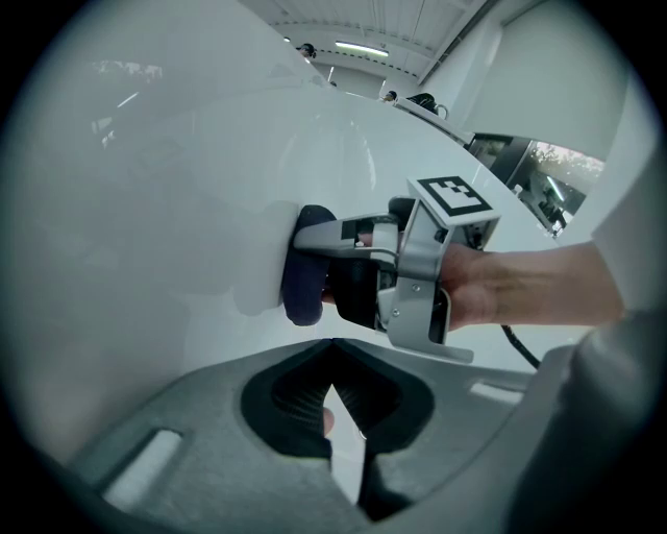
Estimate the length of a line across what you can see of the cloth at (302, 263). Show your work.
Real span ~ 5.0 cm
Edges: (284, 261), (328, 268)
Apparent span = sqrt((328 - 284)**2 + (268 - 261)**2) = 45 px
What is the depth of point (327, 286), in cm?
17.3
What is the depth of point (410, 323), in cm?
9.7
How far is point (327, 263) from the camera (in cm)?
16.4
